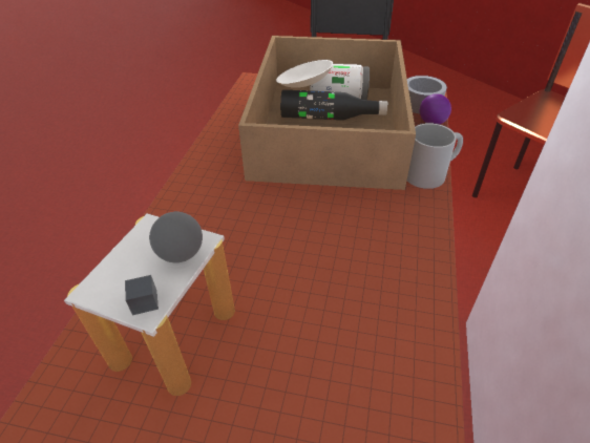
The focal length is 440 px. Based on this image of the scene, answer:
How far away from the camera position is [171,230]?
0.468 m

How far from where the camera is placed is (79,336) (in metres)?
0.604

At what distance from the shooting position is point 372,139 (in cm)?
74.9

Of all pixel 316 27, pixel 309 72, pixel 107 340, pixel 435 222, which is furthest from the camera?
pixel 316 27

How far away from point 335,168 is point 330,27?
5.934 feet

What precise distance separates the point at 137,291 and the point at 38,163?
245.4 centimetres

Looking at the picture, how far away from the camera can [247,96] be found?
3.555ft

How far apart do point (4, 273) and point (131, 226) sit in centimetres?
54.4

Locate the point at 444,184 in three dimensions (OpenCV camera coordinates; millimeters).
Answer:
(282, -70, 826)

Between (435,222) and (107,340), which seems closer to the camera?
(107,340)

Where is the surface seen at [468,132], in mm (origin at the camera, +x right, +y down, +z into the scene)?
(1061, -541, 2674)

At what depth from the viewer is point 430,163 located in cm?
77.9

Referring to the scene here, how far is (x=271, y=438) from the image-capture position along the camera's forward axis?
0.503m

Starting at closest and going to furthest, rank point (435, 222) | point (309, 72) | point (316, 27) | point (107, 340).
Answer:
point (107, 340)
point (435, 222)
point (309, 72)
point (316, 27)

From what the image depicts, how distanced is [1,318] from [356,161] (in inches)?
65.42

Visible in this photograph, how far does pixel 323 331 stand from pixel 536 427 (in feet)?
2.184

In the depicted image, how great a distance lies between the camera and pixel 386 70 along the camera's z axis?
106.5 centimetres

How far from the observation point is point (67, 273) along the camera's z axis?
1922mm

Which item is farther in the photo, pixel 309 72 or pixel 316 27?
pixel 316 27

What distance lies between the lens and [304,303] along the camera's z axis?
63.5cm

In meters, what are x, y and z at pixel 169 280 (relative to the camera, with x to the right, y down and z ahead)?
(-0.136, 0.065, 0.487)

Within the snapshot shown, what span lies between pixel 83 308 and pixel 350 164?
49.3 centimetres
